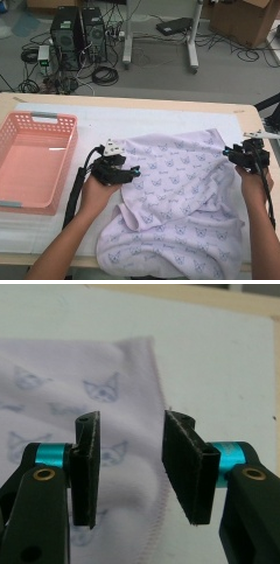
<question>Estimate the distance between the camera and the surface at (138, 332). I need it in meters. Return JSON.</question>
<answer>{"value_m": 0.238}</answer>
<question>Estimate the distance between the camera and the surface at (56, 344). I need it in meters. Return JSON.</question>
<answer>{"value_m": 0.220}</answer>
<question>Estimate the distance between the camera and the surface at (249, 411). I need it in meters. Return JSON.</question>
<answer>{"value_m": 0.196}</answer>
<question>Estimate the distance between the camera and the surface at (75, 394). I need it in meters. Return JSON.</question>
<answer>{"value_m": 0.186}</answer>
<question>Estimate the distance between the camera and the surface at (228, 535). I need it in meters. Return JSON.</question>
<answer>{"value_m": 0.075}</answer>
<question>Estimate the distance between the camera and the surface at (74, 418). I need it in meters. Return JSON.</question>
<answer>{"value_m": 0.176}</answer>
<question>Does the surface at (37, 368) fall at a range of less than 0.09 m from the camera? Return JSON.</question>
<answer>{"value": false}</answer>
